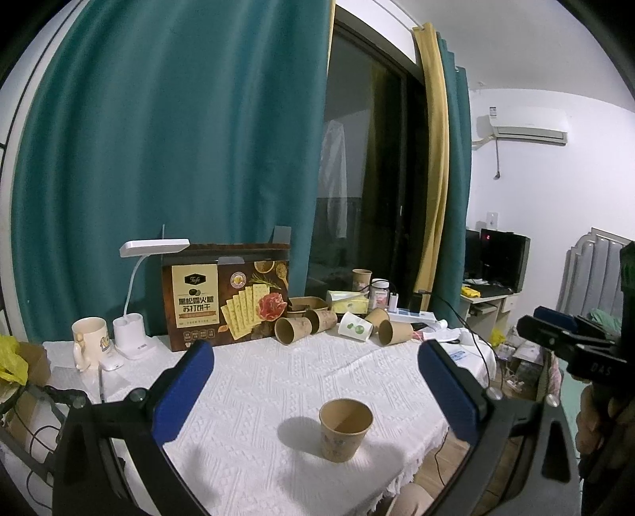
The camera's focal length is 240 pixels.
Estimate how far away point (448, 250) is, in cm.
116.7
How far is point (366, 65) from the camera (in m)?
1.039
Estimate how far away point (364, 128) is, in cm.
121.6
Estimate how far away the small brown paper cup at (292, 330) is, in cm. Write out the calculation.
Real size ≈ 9.8 cm
Edge pixels: (274, 331), (310, 330)
Size in the image = √((310 - 274)² + (331 - 330)²) = 36 px
Distance = focal length × real size / size in the image = 240 × 9.8 / 36 = 65.3 cm
